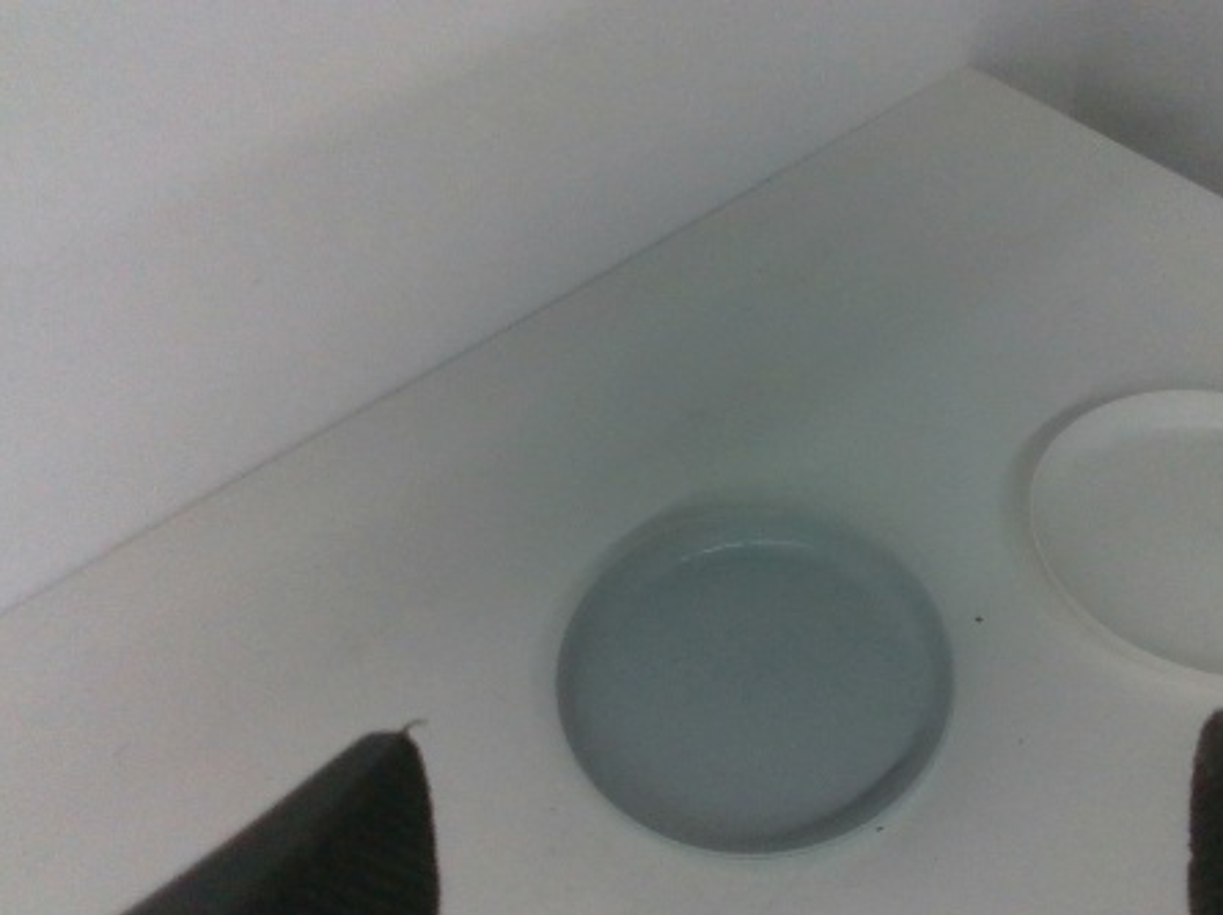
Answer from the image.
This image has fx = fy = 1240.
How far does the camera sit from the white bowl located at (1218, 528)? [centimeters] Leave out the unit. 64
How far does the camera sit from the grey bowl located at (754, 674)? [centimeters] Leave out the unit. 60
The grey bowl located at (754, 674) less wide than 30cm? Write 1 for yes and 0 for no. 1
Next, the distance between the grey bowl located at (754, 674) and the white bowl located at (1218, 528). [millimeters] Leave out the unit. 250
